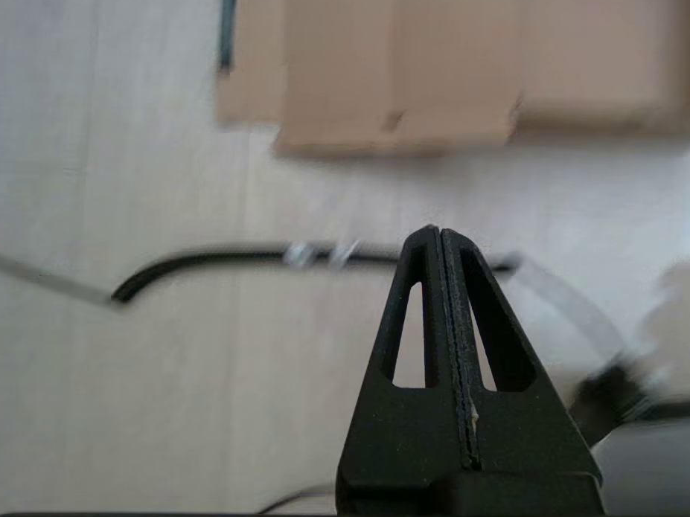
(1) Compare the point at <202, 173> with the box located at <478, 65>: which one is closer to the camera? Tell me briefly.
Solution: Should be the box located at <478, 65>.
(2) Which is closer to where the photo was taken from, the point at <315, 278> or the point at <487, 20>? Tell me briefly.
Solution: The point at <487, 20> is closer.
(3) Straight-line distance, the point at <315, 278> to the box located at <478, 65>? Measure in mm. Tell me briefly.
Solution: Around 335 mm.
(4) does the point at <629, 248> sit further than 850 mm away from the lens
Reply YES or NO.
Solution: NO
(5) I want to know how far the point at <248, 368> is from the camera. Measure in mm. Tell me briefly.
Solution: The camera is 646 mm from the point at <248, 368>.
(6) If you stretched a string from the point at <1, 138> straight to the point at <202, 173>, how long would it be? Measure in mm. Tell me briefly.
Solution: The distance is about 257 mm.
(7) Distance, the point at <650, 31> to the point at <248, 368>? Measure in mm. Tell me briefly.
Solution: That's roughly 746 mm.
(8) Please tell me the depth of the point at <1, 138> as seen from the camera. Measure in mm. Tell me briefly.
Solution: Close to 670 mm.
